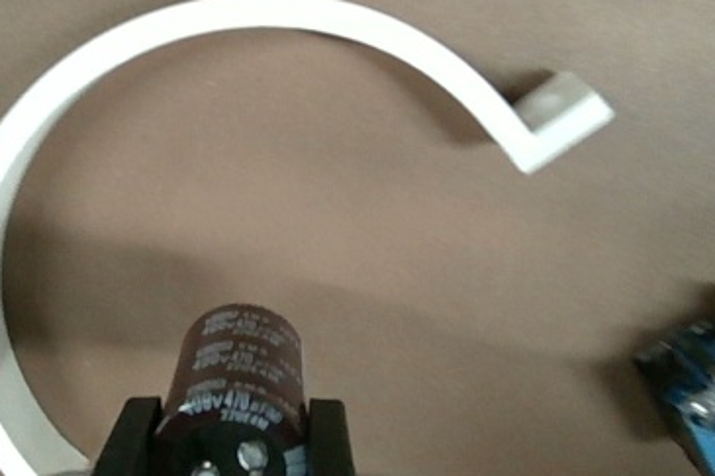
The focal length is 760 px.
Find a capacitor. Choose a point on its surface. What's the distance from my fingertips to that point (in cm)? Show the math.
Where the fingertips would meet: at (232, 473), depth ≈ 16.4 cm
Capacitor: at (228, 443), depth ≈ 13.9 cm
Forward = object depth - fingertip depth = 13.9 - 16.4 = -2.5 cm
Right of the fingertips ≈ 0.1 cm
Down from the fingertips ≈ -1.5 cm
Total distance = √(forward² + right² + down²) = √((-2.5)² + 0.1² + (-1.5)²) = 2.9 cm
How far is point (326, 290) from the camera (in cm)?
21.3
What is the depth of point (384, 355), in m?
0.219
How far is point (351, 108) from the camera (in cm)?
20.1
